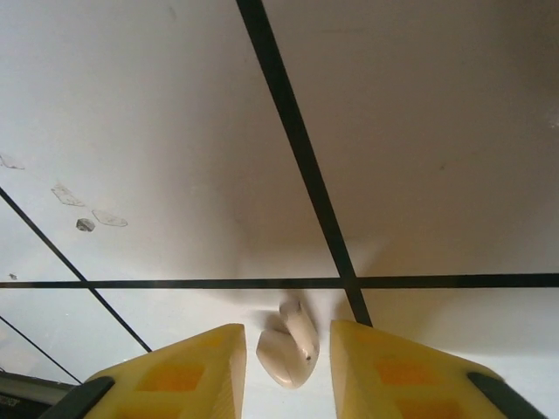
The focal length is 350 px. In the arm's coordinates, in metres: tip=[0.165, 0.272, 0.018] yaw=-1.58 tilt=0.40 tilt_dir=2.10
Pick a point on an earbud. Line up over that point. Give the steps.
Earbud: at (288, 355)
Spot straight below the gripper: (286, 340)
Gap right in the image ≈ 0.001 m
Gap up in the image ≈ -0.003 m
Image right, in the arm's axes = (cos(yaw), sin(yaw)) = (cos(-1.58), sin(-1.58)) = (-0.009, -1.000)
Image up, in the arm's axes = (-sin(yaw), cos(yaw)) = (1.000, -0.009)
Move = gap right × image right + gap up × image up = 0.001 × (-0.009, -1.000) + (-0.003) × (1.000, -0.009) = (-0.003, -0.001) m
Goal = tip + move = (0.165, 0.272) + (-0.003, -0.001) = (0.162, 0.271) m
Distance to move = √((-0.003)² + (-0.001)²) = 0.003 m
Lined up before moving (within 0.02 m)? 0.003 < 0.02, so yes
